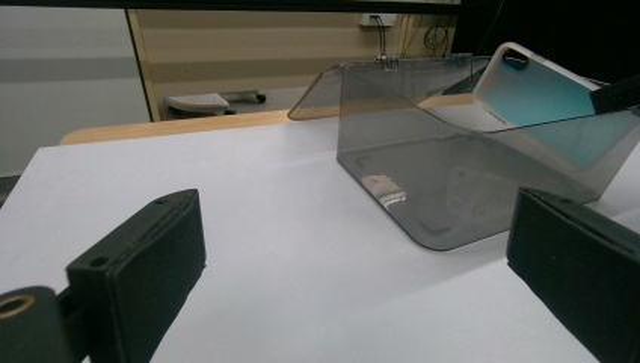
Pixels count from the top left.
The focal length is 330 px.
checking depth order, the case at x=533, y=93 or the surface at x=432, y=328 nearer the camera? The surface at x=432, y=328
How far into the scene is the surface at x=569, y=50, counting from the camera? ~1047 mm
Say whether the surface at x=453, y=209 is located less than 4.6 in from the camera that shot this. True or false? False
